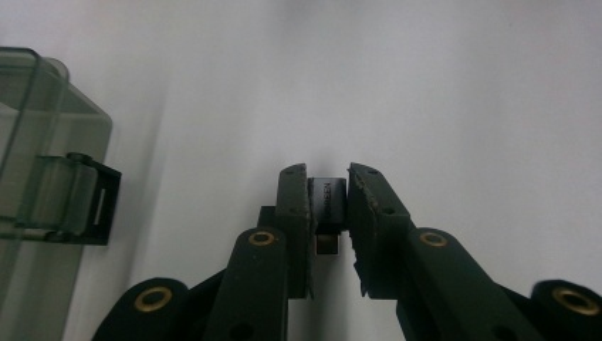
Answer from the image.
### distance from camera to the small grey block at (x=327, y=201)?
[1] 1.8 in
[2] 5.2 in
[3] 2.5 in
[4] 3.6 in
4

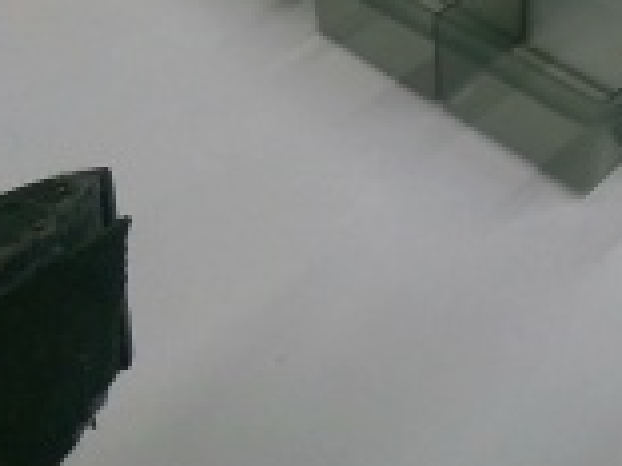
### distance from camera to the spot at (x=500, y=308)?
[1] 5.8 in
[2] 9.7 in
2

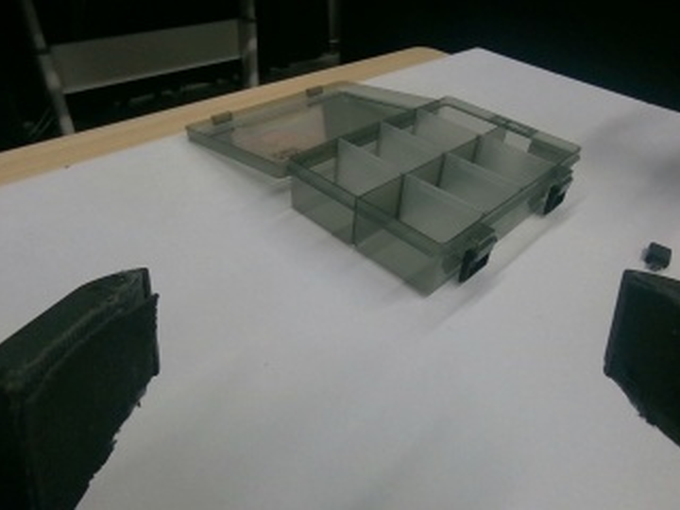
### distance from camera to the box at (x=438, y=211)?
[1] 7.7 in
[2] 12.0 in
2

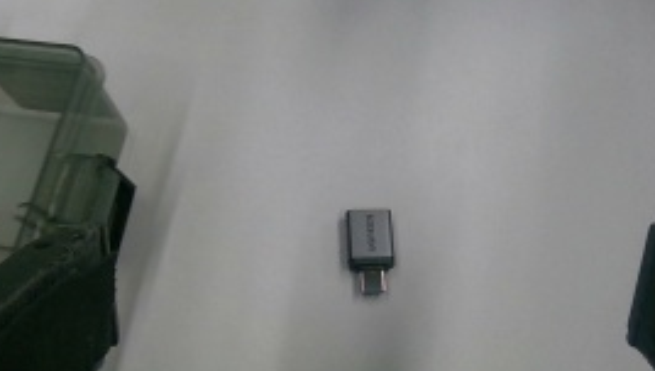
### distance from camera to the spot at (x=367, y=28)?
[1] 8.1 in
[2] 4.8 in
1

